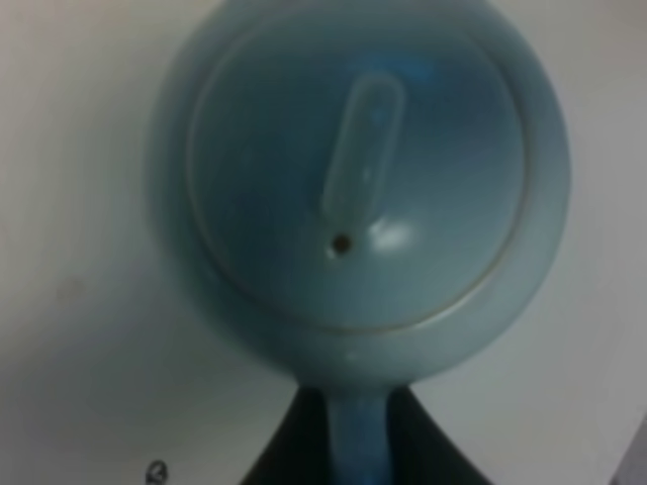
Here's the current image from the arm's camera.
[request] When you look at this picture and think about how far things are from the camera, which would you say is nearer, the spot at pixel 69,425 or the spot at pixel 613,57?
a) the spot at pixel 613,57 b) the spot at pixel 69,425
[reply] b
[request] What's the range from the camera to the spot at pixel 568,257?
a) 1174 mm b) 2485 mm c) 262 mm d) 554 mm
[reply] c
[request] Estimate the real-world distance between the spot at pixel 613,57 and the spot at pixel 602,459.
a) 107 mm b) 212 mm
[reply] b
